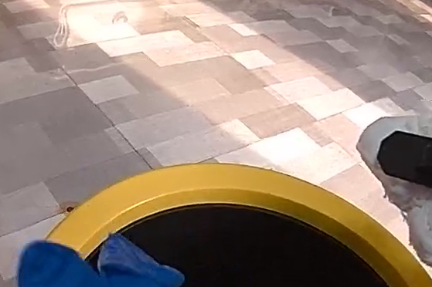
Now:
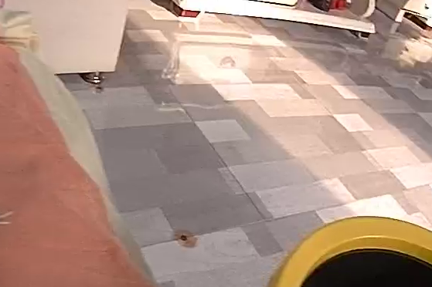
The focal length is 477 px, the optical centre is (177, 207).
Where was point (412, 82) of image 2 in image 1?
[318, 12]
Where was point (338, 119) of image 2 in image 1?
[236, 58]
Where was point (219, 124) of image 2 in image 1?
[105, 83]
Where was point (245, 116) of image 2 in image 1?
[133, 71]
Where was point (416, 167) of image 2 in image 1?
[327, 96]
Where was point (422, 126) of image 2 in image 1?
[331, 54]
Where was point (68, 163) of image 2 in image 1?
out of view
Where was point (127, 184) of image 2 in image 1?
[8, 162]
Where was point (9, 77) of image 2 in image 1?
out of view
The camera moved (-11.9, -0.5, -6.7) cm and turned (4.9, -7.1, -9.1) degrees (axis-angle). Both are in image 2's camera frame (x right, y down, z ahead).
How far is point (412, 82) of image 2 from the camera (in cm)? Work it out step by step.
Match in image 1: (318, 12)
Lens distortion: too large to triangulate
Depth ≈ 225.1 cm
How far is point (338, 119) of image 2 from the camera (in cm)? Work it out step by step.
Match in image 1: (236, 58)
Lens distortion: too large to triangulate
Depth ≈ 167.7 cm
